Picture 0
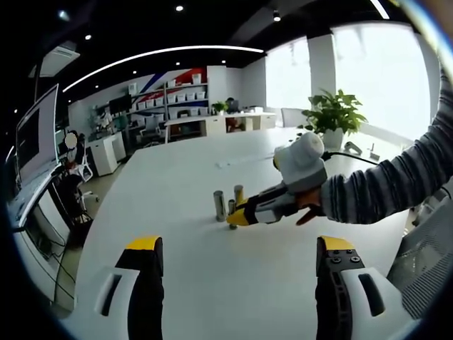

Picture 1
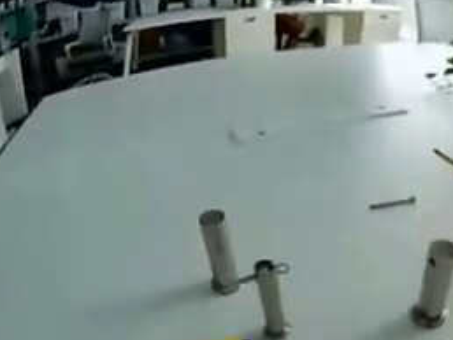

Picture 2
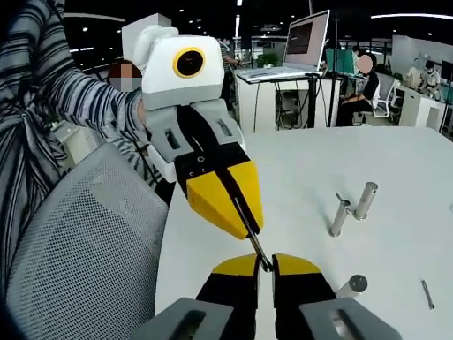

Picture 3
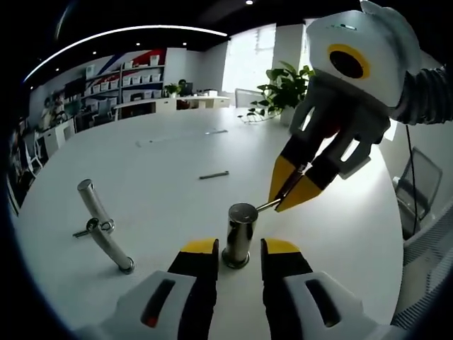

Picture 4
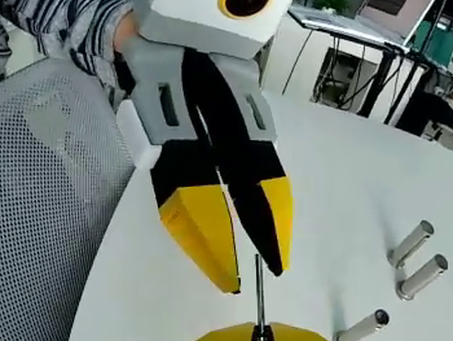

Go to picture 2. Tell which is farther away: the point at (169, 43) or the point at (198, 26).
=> I'd go with the point at (198, 26).
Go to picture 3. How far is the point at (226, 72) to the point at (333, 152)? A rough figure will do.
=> It comes to 15 feet.
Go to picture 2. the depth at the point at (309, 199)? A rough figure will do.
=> About 1 foot from the camera.
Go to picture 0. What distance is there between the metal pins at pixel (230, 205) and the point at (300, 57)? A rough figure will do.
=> Straight line: 13 feet.
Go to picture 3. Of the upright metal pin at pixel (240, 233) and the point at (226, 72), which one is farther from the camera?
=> Farther: the point at (226, 72)
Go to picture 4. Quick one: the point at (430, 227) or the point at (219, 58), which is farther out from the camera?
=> I'd go with the point at (430, 227).
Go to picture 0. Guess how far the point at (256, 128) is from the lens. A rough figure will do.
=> The point at (256, 128) sits about 11 feet away.
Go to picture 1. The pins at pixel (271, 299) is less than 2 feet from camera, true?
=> Yep.
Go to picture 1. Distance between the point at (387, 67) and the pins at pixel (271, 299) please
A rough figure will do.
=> It's about 3 feet.
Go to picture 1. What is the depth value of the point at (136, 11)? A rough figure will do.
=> Roughly 15 feet from the viewpoint.
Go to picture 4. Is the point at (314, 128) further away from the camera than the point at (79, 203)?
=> Yep.
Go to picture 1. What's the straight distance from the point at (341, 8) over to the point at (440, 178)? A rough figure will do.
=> It comes to 10 feet.
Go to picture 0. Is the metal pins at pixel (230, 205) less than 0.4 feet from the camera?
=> Nope.
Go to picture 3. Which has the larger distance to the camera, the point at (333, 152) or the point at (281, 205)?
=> The point at (281, 205).
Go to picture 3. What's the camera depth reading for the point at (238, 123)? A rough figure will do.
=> That's 2 feet.
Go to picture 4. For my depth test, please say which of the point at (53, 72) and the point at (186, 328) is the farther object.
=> That would be the point at (53, 72).
